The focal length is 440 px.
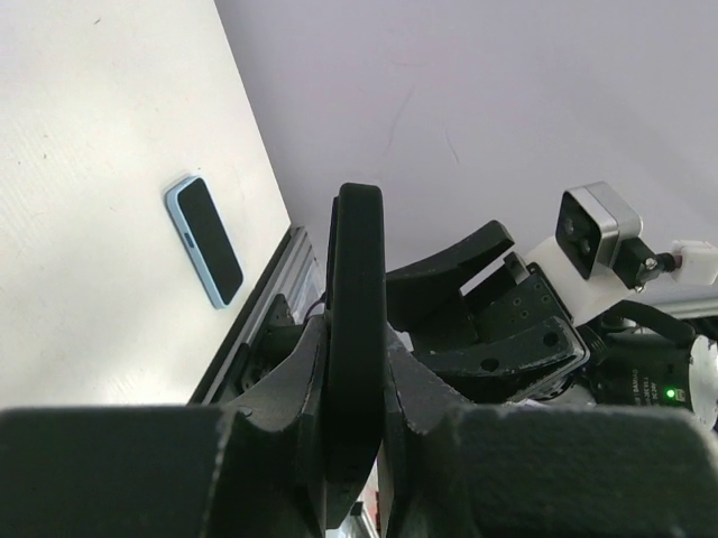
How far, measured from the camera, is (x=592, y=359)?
273 millimetres

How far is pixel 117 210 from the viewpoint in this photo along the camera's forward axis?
390 mm

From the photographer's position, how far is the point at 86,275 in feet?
1.139

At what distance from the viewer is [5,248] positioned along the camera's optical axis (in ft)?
0.940

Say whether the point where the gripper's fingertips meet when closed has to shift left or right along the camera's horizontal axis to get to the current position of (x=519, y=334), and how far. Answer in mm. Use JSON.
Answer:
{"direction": "right", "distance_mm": 85}

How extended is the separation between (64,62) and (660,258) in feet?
1.468

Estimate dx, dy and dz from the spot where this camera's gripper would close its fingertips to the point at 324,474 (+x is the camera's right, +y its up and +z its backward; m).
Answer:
(-0.006, -0.026, 0.054)

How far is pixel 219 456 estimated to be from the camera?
0.114 feet

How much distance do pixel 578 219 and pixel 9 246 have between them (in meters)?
0.357

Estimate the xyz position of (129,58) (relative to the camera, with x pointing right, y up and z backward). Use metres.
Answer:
(-0.231, 0.216, -0.433)

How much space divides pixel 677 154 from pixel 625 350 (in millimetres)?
608

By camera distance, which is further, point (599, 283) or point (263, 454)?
point (599, 283)

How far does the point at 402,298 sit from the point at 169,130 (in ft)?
1.164

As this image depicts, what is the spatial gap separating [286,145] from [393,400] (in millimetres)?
759

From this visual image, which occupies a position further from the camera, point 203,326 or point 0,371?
point 203,326

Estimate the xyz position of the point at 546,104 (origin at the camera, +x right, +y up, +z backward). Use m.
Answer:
(0.293, 0.270, -0.690)

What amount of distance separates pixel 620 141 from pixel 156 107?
684 mm

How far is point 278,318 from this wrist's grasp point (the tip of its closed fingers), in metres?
0.534

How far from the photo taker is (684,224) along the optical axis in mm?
770

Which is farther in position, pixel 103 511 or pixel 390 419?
pixel 390 419

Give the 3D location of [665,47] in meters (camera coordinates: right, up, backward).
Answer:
(0.439, 0.330, -0.629)

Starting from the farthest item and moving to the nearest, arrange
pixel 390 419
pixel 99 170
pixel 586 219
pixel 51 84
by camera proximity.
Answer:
pixel 99 170 > pixel 51 84 > pixel 586 219 > pixel 390 419

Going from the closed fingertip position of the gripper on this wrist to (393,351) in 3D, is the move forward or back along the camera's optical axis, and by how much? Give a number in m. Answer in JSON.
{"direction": "back", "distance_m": 0.040}

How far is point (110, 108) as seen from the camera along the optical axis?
398mm

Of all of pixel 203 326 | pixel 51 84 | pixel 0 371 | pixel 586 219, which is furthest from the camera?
pixel 203 326

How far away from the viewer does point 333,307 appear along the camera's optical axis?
10.1cm

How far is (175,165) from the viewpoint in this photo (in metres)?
0.484
